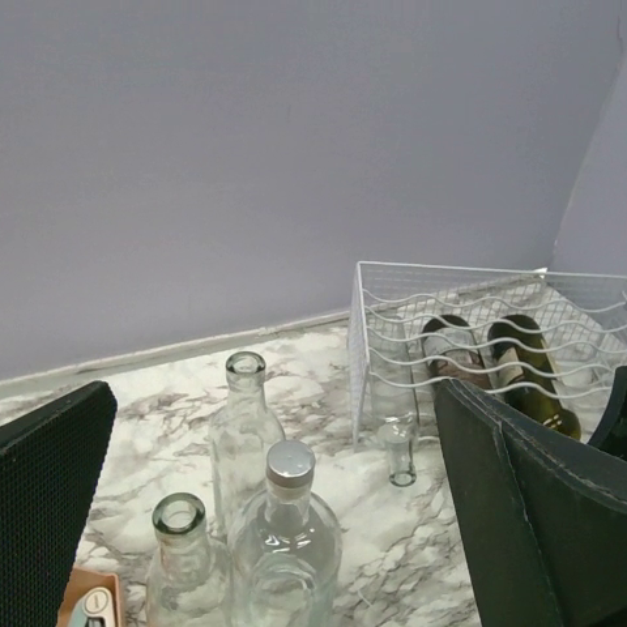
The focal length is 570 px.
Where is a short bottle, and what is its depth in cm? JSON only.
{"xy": [191, 564], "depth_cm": 32.9}
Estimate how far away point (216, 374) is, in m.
0.79
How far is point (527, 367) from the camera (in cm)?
69.2
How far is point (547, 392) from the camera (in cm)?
66.7
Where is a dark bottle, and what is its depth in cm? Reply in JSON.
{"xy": [452, 327], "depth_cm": 75.5}
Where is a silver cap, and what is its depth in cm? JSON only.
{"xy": [290, 457], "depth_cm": 38.5}
